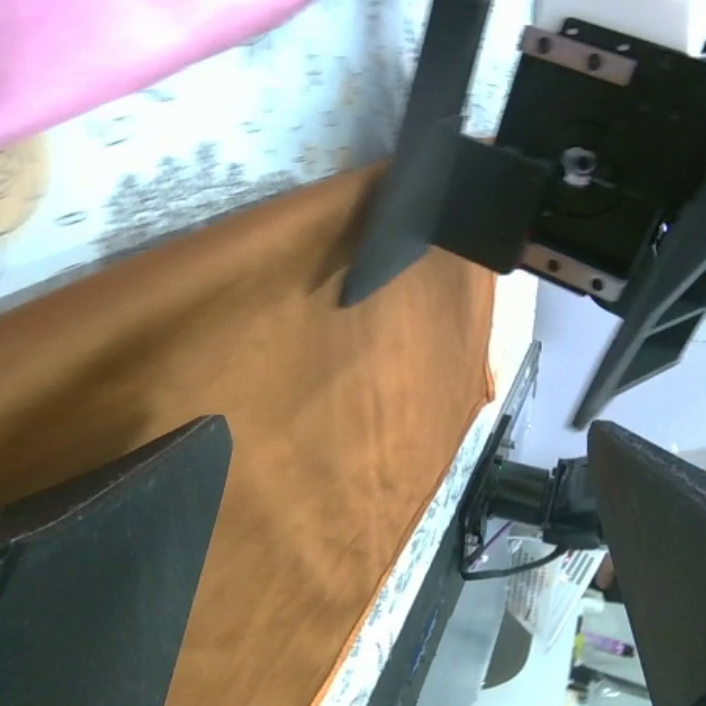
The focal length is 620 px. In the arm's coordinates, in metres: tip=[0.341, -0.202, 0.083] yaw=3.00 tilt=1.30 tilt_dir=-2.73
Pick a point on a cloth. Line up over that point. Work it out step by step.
Cloth: pixel (349, 406)
Going straight down, the gripper lands at: (194, 397)
Error right in the image ≈ 0.098 m
Error up in the image ≈ -0.045 m
Image right, in the arm's axes = (cos(yaw), sin(yaw)) = (cos(3.00), sin(3.00)) = (-0.990, 0.141)
Image up, in the arm's axes = (-sin(yaw), cos(yaw)) = (-0.141, -0.990)
Move = error right × image right + error up × image up = 0.098 × (-0.990, 0.141) + (-0.045) × (-0.141, -0.990) = (-0.091, 0.058) m
Target = tip + move = (0.341, -0.202) + (-0.091, 0.058) = (0.250, -0.144) m
Distance to move = √((-0.091)² + 0.058²) = 0.108 m
Lined up to begin with (within 0.02 m)? 0.108 ≥ 0.02, so no
